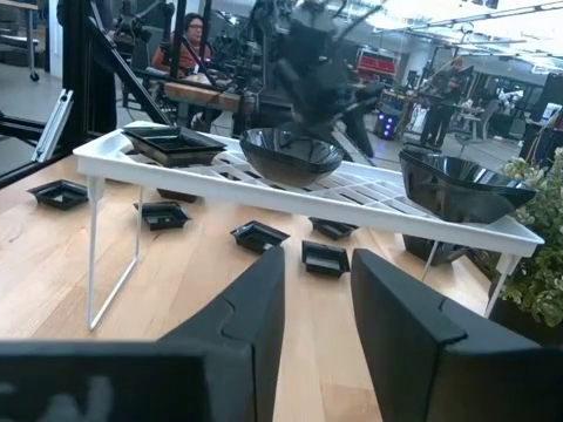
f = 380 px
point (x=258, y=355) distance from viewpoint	6cm
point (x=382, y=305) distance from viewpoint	8cm
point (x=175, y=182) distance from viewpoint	26cm
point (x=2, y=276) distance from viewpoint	33cm
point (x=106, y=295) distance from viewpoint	34cm
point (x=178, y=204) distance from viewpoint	53cm
